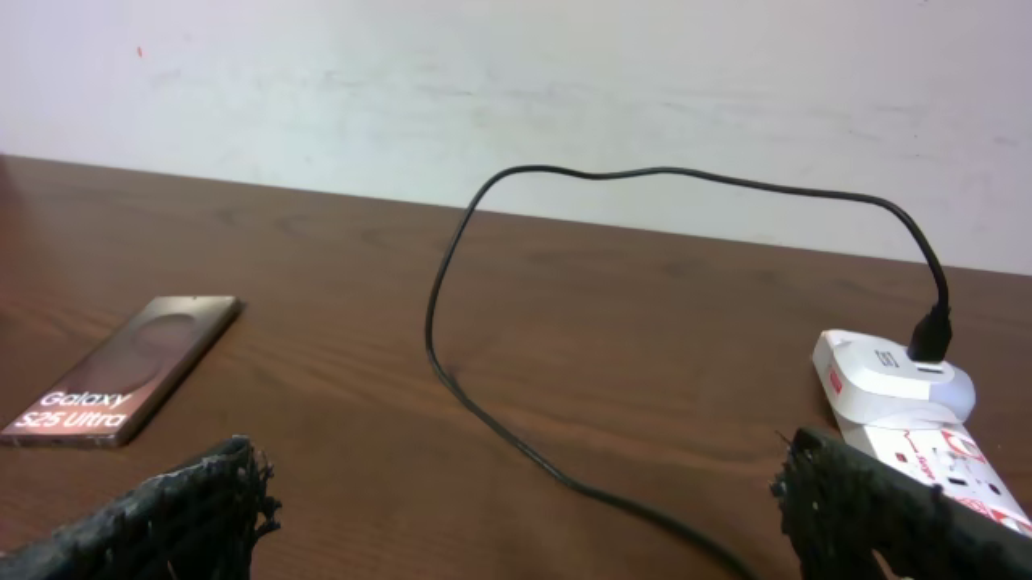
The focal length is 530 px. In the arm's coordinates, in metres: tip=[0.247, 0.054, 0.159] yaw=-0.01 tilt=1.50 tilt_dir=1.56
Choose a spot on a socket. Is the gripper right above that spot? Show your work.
Socket: pixel (895, 379)
Going straight down, the gripper lands: below the picture
Error right in the picture ≈ 0.214 m
Error up in the picture ≈ 0.168 m
Picture right, in the arm's axes = (cos(yaw), sin(yaw)) = (cos(-0.01), sin(-0.01)) = (1.000, -0.010)
Picture up, in the arm's axes = (-sin(yaw), cos(yaw)) = (0.010, 1.000)
Move = error right * picture right + error up * picture up = 0.214 * (1.000, -0.010) + 0.168 * (0.010, 1.000) = (0.216, 0.166) m
Target = tip + move = (0.247, 0.054) + (0.216, 0.166) = (0.463, 0.220) m
Length of the move = sqrt(0.216^2 + 0.166^2) = 0.272 m
Lined up (within 0.02 m)? 0.272 >= 0.02, so no
